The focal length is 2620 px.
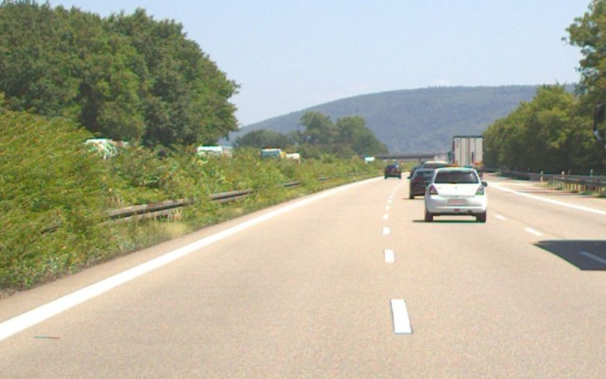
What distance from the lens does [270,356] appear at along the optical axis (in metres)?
20.6

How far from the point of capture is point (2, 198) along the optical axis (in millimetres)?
29659

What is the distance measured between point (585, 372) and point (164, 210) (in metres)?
31.6

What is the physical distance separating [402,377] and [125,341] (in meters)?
4.21

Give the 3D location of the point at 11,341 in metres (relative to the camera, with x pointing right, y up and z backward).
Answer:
(-2.47, -1.28, -22.41)

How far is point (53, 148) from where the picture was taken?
35.2 meters

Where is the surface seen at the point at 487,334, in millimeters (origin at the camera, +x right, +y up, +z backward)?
(1669, -1306, -23725)

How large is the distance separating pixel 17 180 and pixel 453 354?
10.2 metres

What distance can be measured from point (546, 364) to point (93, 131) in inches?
914

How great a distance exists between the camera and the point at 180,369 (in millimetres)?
19528

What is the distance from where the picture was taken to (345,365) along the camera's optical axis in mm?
19683

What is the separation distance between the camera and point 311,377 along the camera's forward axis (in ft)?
61.8

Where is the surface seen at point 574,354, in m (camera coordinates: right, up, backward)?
(2.20, -1.33, -21.24)

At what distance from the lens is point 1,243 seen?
29062 mm

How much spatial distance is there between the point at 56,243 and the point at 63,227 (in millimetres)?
495

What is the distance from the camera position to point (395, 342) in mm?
22513

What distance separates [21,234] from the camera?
98.5ft
